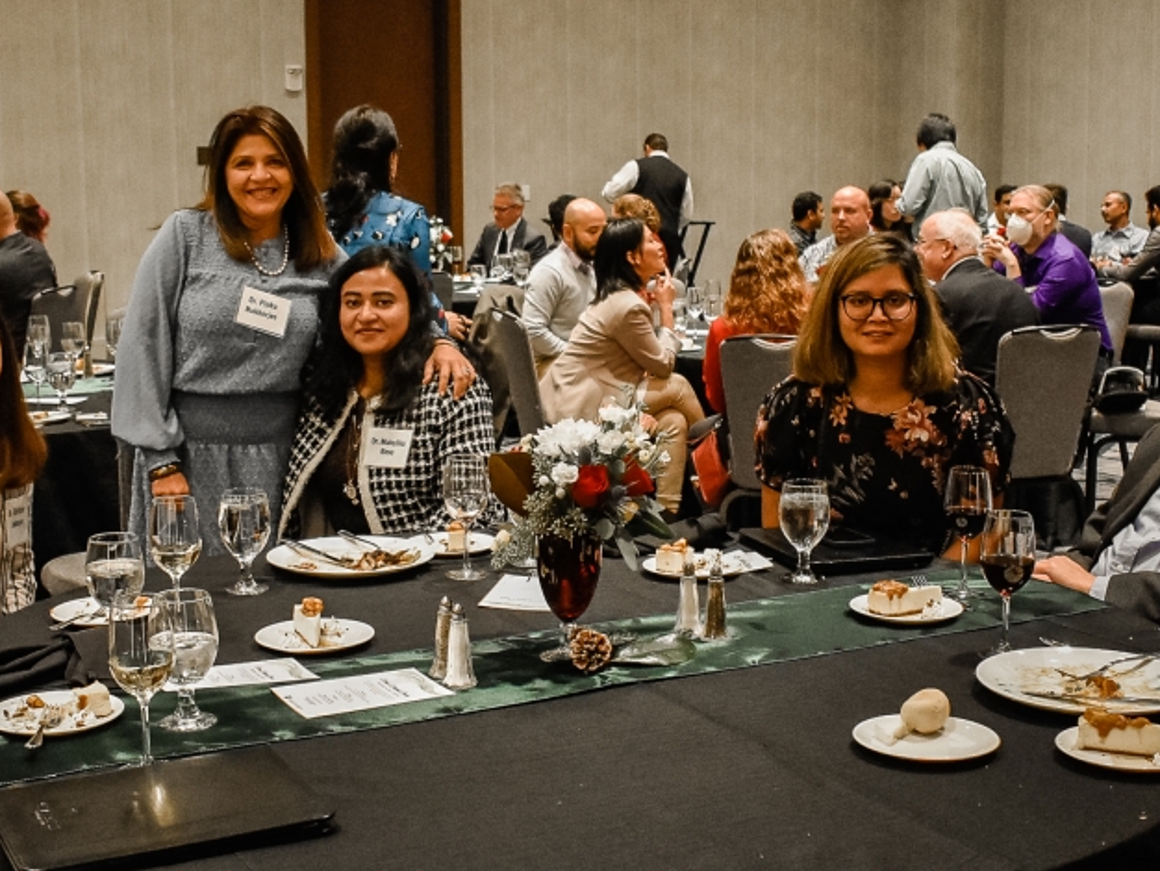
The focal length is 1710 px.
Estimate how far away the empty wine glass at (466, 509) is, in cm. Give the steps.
Edge pixels: (464, 453), (464, 580)
Real size ≈ 19.4 cm
Size in pixels = 580 - 453 = 127 px
Depth = focal length × real size / size in pixels = 1710 × 19.4 / 127 = 261.2 cm
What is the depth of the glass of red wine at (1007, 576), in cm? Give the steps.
Edge pixels: (1006, 509), (1006, 651)
Real size ≈ 17.9 cm
Size in pixels = 651 - 509 = 142 px
Depth = focal length × real size / size in pixels = 1710 × 17.9 / 142 = 215.6 cm
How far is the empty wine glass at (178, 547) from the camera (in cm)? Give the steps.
Edge pixels: (172, 495), (176, 588)
Real size ≈ 12.8 cm
Size in pixels = √((176 - 172)² + (588 - 495)²) = 93 px
Depth = focal length × real size / size in pixels = 1710 × 12.8 / 93 = 235.4 cm
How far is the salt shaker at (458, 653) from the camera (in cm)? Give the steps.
Edge pixels: (458, 607), (469, 688)
Real size ≈ 10.2 cm
Size in pixels = √((469 - 458)² + (688 - 607)²) = 82 px
Depth = focal length × real size / size in pixels = 1710 × 10.2 / 82 = 212.7 cm
